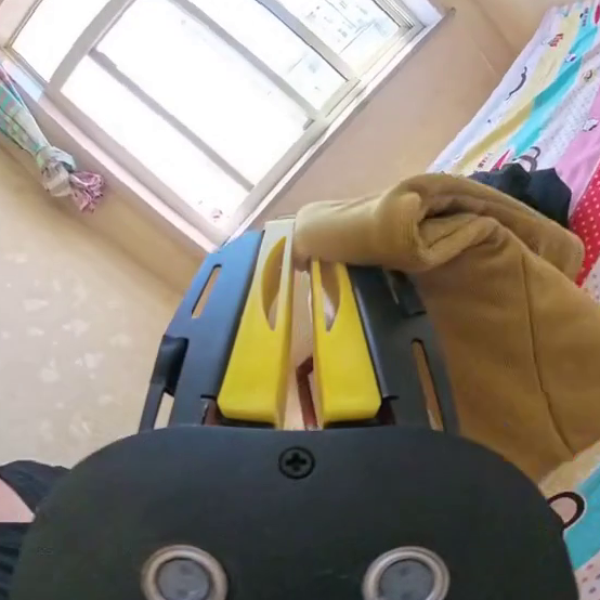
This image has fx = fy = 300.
* **pixel [120, 182] distance from lens (centimetres):** 120.2
* **distance from camera to pixel [443, 11] (centimetres):** 91.2
* **nearer of pixel [22, 234] and pixel [89, 242]:** pixel [22, 234]
